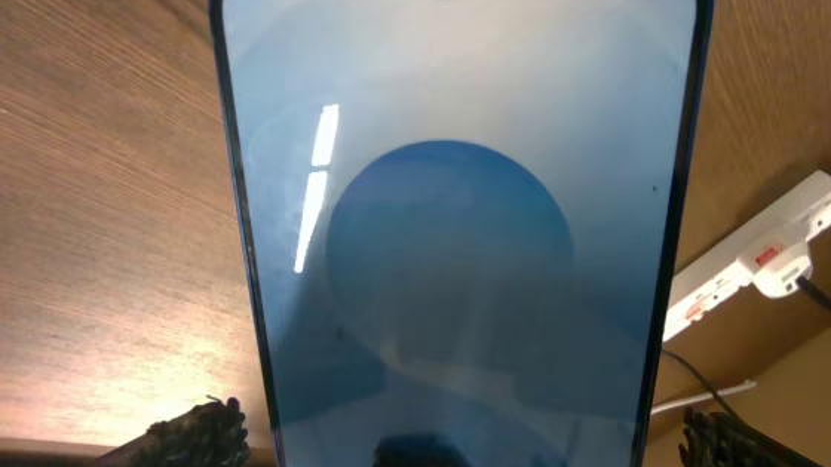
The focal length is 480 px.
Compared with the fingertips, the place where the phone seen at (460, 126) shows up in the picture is higher.
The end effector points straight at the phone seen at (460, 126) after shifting 0.001 m to the left and 0.059 m up.
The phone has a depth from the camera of 0.074 m.
